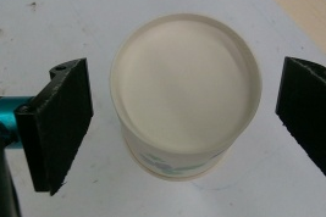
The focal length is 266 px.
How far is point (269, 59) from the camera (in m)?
0.30
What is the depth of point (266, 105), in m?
0.28
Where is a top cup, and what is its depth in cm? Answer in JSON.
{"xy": [186, 91], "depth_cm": 9.5}
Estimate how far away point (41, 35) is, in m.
0.31
